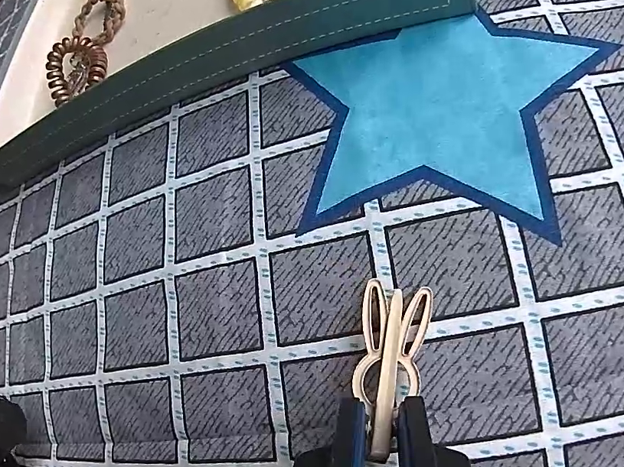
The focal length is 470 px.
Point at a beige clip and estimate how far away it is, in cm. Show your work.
Location: (391, 347)
Opposite edges: (371, 460), (399, 289)
Span in pixels = sqrt((399 - 371)^2 + (460 - 289)^2) = 173 px
True span: about 5.1 cm
Depth = focal length * true span / span in pixels = 470 * 5.1 / 173 = 13.9 cm
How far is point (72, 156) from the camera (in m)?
0.212
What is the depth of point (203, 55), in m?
0.165
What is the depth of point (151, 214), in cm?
18.4
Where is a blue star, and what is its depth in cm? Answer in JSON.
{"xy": [438, 102], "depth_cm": 15.9}
